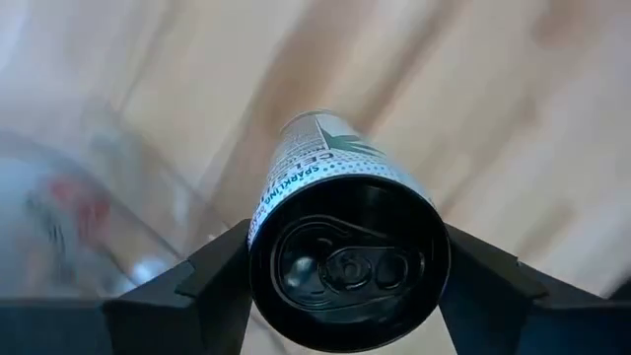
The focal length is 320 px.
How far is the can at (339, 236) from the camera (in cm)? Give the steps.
Physical size ≈ 5.4 cm
Endpoints: (256, 208), (447, 272)
Apparent size = √((447 - 256)² + (272 - 208)²) = 201 px
Distance = focal length × physical size / apparent size = 320 × 5.4 / 201 = 8.6 cm
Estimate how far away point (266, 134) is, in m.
0.230
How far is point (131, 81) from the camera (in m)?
0.206
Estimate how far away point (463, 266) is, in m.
0.080
